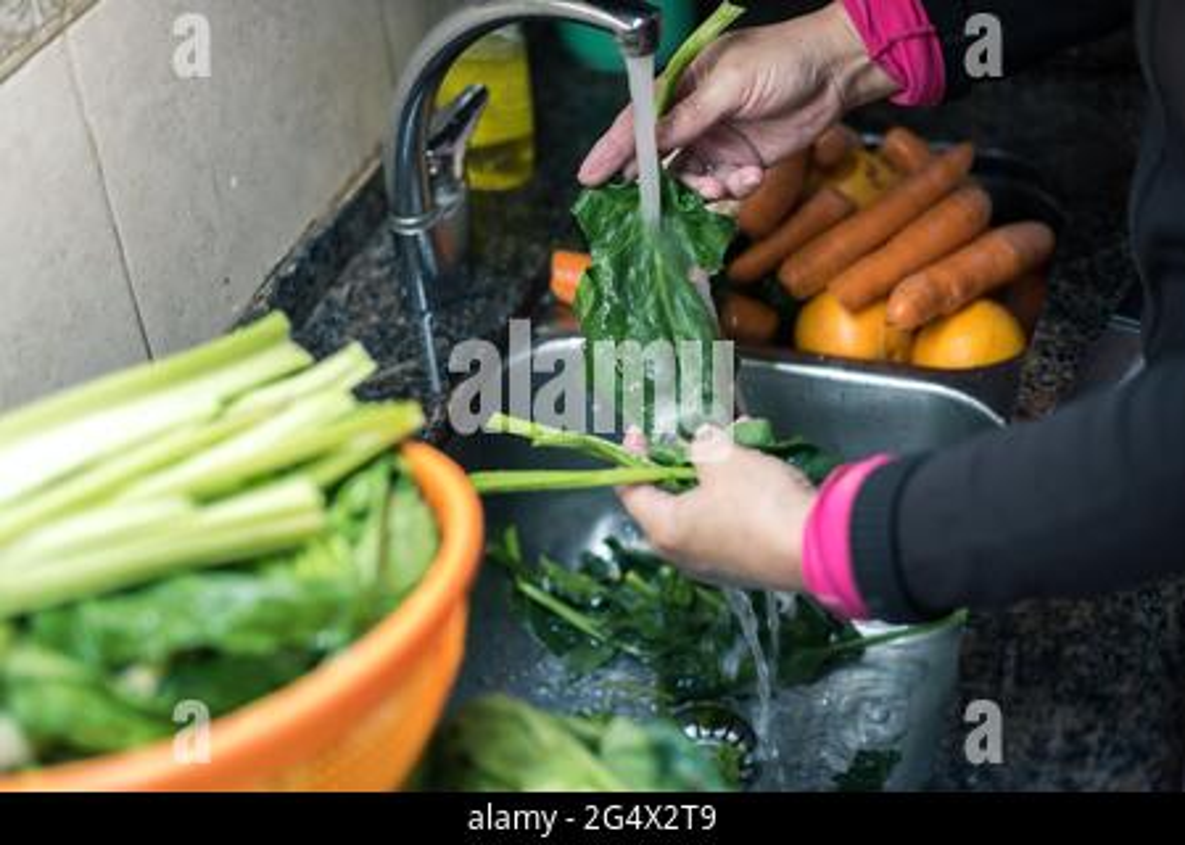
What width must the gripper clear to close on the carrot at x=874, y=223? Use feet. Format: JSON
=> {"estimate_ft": 0.1}
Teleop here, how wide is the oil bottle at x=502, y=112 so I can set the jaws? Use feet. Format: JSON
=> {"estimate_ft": 0.2}
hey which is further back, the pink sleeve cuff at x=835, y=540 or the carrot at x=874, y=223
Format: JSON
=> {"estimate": "carrot"}
